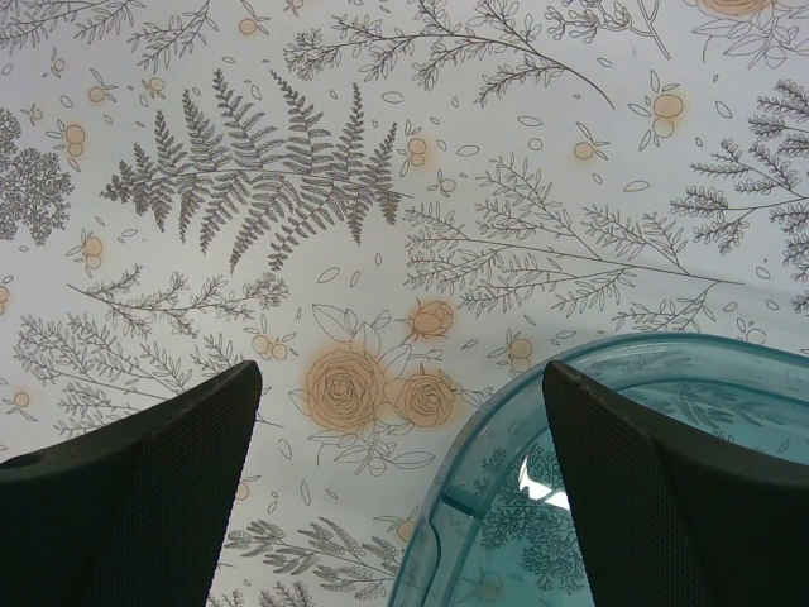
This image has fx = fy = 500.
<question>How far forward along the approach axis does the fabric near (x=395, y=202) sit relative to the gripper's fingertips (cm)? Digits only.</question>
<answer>11.4</answer>
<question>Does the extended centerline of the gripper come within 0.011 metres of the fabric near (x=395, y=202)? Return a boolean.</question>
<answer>False</answer>
